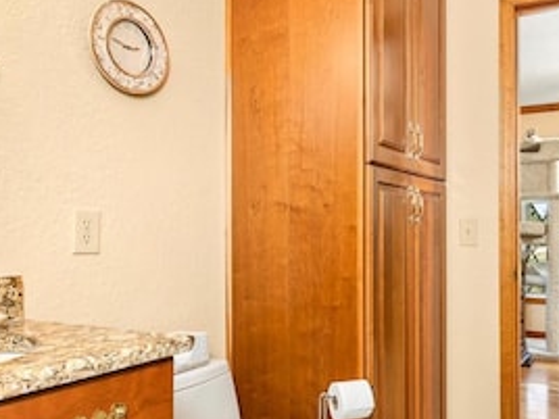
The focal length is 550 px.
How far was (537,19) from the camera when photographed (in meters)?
3.02

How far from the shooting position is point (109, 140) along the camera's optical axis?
1635 millimetres

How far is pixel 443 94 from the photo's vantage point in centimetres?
227

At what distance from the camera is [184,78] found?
186 cm

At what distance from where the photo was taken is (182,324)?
182 cm

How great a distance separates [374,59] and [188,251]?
859mm

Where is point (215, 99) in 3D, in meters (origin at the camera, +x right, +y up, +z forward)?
(-0.20, 0.38, 1.97)

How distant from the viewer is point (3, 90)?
1.42 metres

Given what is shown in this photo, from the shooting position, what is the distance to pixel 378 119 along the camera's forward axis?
1732mm

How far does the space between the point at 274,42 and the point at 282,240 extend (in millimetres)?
665

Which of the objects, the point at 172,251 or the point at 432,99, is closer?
the point at 172,251

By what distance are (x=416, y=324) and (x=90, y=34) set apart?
140 cm

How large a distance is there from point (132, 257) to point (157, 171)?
0.89 feet

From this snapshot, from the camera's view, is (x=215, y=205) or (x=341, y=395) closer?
(x=341, y=395)

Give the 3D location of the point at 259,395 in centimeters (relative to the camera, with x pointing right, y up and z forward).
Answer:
(-5, -62, 186)

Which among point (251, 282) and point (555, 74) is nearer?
point (251, 282)

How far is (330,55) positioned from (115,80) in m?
0.63

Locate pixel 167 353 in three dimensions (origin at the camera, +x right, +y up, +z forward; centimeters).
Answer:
(-19, -26, 102)

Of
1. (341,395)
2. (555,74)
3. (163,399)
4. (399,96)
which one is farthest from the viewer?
(555,74)

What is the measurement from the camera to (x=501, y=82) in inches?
84.9

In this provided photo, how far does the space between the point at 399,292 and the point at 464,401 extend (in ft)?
2.29

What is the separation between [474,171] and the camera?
2.21 meters

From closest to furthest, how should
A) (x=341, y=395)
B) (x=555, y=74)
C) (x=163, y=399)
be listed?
(x=163, y=399) < (x=341, y=395) < (x=555, y=74)
